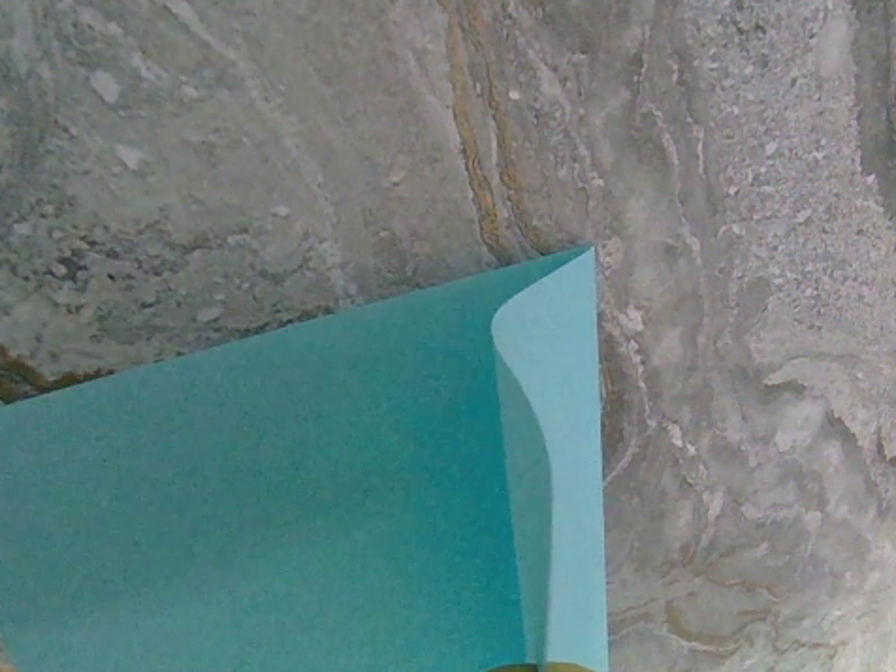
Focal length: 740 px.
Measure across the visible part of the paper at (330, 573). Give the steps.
Physical size: about 10.0 cm
Opposite edges: (14, 662), (600, 498)
Size in pixels = sqrt((600 - 14)^2 + (662 - 498)^2) = 609 px
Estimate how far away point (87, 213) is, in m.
0.078
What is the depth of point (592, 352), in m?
0.136
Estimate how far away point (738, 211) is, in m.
0.151
